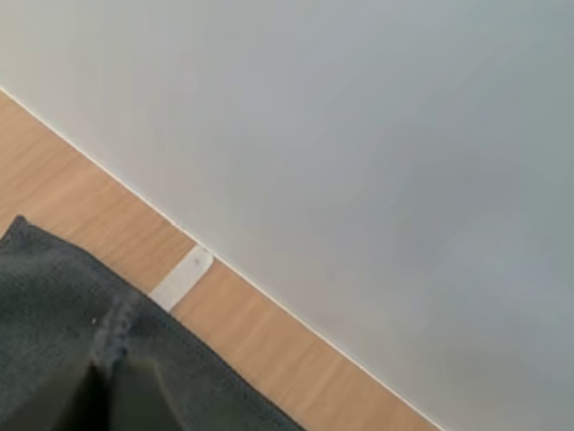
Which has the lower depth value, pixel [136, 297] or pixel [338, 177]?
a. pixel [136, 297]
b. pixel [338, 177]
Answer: b. pixel [338, 177]
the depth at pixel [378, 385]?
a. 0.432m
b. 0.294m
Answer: b. 0.294m
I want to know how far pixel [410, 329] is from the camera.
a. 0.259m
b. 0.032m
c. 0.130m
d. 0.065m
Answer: a. 0.259m
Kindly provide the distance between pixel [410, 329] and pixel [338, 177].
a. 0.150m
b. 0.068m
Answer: b. 0.068m
